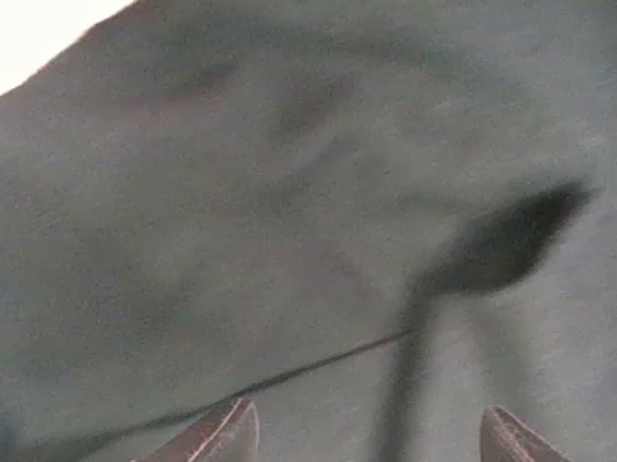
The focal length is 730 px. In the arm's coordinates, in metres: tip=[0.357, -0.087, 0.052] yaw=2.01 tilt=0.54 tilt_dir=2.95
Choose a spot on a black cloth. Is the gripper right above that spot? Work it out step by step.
Black cloth: pixel (196, 214)
Spot straight below the gripper: (319, 347)
Offset right in the picture ≈ -0.026 m
Offset up in the picture ≈ 0.036 m
Picture right, in the arm's axes = (cos(yaw), sin(yaw)) = (cos(2.01), sin(2.01)) = (-0.425, 0.905)
Picture up, in the arm's axes = (-sin(yaw), cos(yaw)) = (-0.905, -0.425)
Move = offset right × picture right + offset up × picture up = -0.026 × (-0.425, 0.905) + 0.036 × (-0.905, -0.425) = (-0.022, -0.039) m
Target = tip + move = (0.357, -0.087) + (-0.022, -0.039) = (0.335, -0.126) m
Distance to move = √((-0.022)² + (-0.039)²) = 0.045 m
Lined up (within 0.02 m)? 0.045 ≥ 0.02, so no
